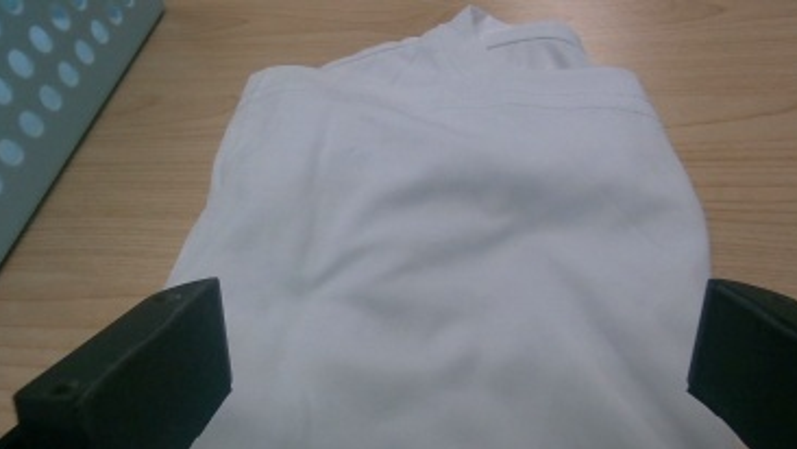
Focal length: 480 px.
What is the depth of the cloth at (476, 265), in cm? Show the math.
Real span ≈ 16.8 cm
Edge pixels: (175, 265), (708, 265)
Span in pixels = 708 - 175 = 533 px
Distance from the camera = focal length * real span / span in pixels = 480 * 16.8 / 533 = 15.1 cm
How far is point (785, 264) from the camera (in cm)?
14.4
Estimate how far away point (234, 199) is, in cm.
15.9
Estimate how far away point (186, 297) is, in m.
0.075
